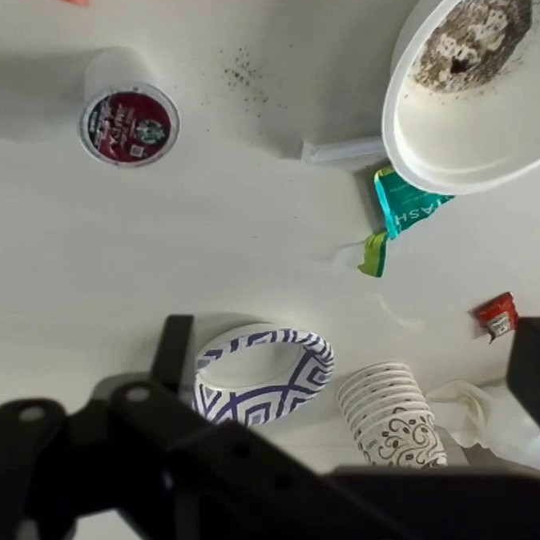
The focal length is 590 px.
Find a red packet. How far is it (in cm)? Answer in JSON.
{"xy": [498, 315], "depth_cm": 58.8}
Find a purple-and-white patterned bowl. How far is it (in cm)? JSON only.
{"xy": [276, 400], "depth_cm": 58.4}
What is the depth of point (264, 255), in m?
0.454
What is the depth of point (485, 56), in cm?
36.7
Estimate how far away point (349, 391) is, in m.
0.642
